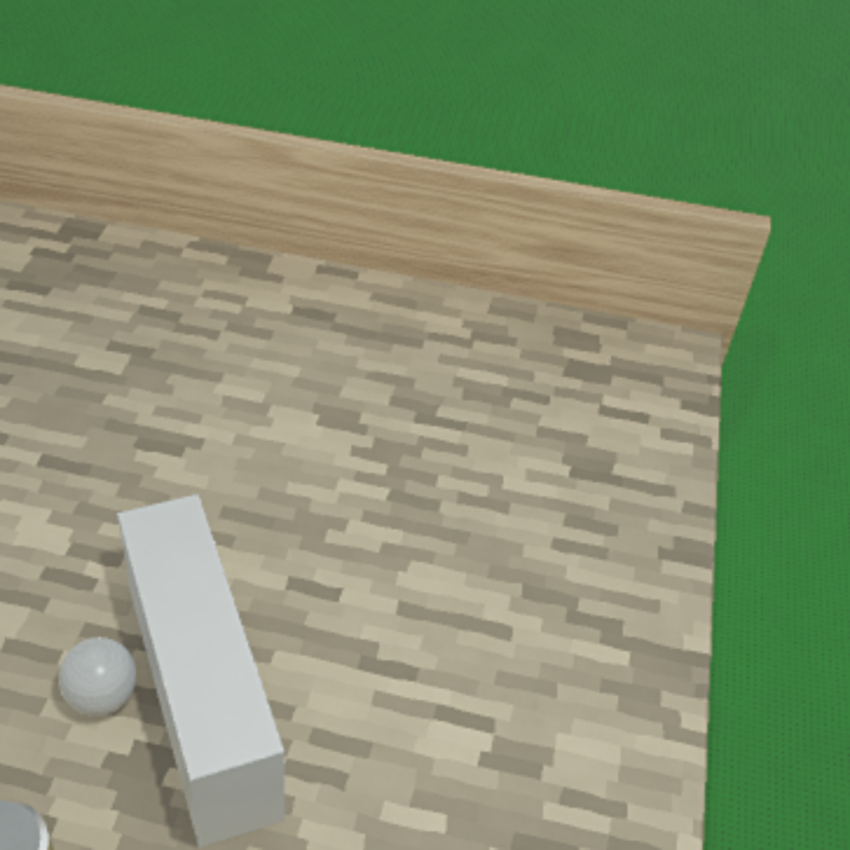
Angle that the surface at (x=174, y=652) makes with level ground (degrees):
0
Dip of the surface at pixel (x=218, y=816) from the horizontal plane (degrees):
90
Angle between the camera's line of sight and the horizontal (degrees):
47
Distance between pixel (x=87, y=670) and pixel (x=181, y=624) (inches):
3.5
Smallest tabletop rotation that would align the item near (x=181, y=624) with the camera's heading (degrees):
27
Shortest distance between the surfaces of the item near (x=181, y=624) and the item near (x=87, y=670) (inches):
0.5
